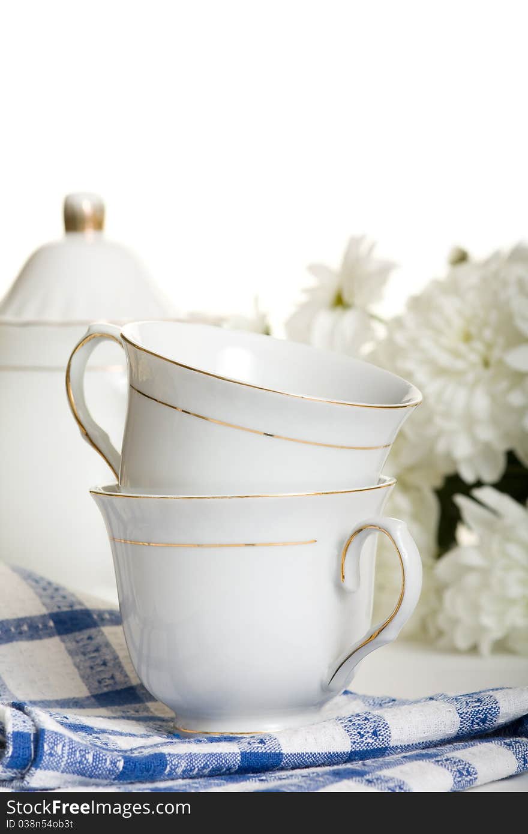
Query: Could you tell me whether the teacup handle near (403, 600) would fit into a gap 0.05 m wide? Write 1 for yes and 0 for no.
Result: 1
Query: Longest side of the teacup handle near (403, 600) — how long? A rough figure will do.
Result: 0.05 m
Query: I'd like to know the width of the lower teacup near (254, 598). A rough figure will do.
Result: 0.09 m
